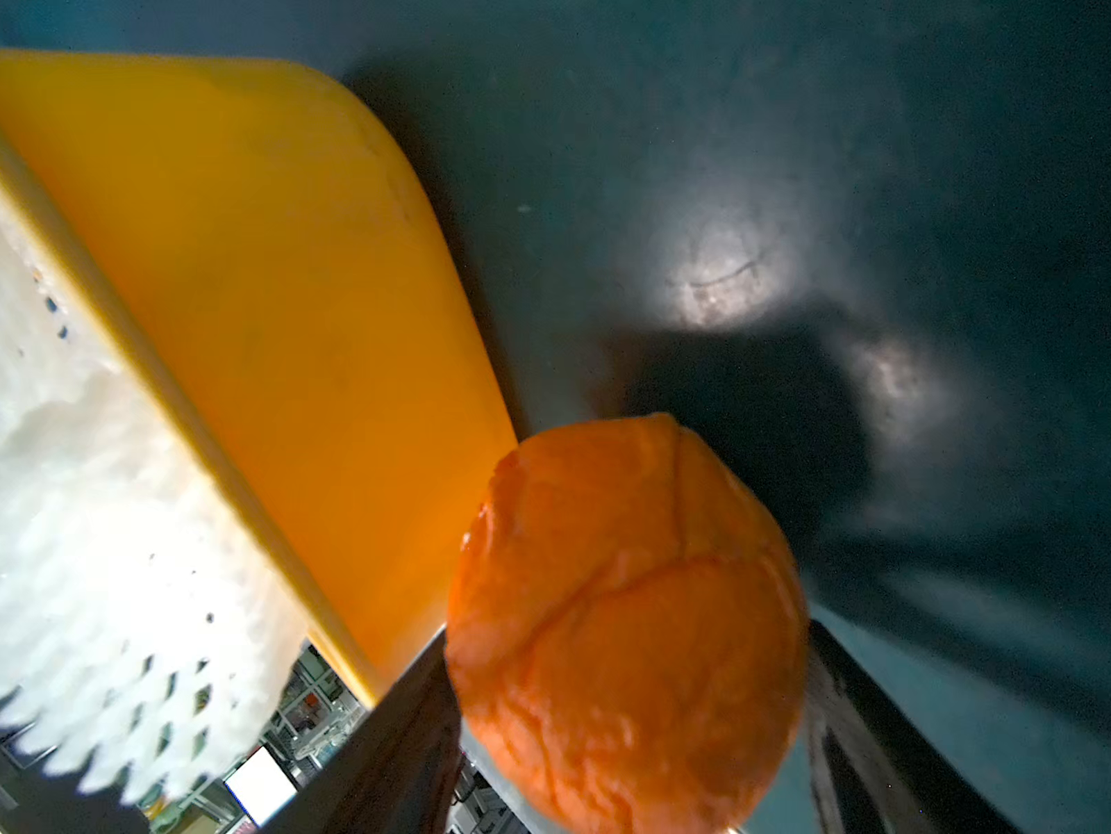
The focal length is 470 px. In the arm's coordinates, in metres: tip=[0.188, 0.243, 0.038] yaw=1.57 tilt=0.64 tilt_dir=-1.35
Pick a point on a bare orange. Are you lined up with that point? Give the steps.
Bare orange: pixel (623, 629)
Where the gripper would land if lowered vertically: (704, 540)
Gap right in the picture ≈ 0.007 m, after correcting for the viewing angle (in raw pixels, the point is left of the landing spot)
Gap up in the picture ≈ 0.028 m, after correcting for the viewing angle (in raw pixels, the point is below the landing spot)
Picture right, in the arm's axes = (cos(yaw), sin(yaw)) = (cos(1.57), sin(1.57)) = (0.001, 1.000)
Picture up, in the arm's axes = (-sin(yaw), cos(yaw)) = (-1.000, 0.001)
Move = gap right × picture right + gap up × picture up = 0.007 × (0.001, 1.000) + 0.028 × (-1.000, 0.001) = (-0.028, 0.007) m
New position = tip + move = (0.188, 0.243) + (-0.028, 0.007) = (0.160, 0.250) m
Distance to move = √((-0.028)² + 0.007²) = 0.029 m
Lined up (within 0.02 m)? 0.029 ≥ 0.02, so no
